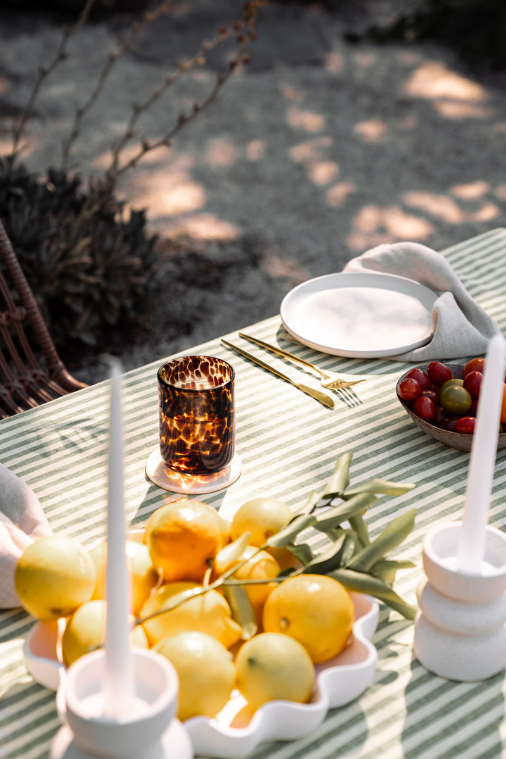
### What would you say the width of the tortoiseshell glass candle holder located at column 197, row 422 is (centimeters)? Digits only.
7.2

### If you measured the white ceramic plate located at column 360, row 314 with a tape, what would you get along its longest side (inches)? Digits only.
7.2

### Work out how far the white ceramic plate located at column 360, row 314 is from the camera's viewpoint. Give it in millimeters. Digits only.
1486

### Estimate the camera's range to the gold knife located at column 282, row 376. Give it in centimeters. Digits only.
136.6

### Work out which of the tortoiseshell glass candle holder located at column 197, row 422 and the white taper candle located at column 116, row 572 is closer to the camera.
white taper candle

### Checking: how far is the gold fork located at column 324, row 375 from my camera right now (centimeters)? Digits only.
136.7

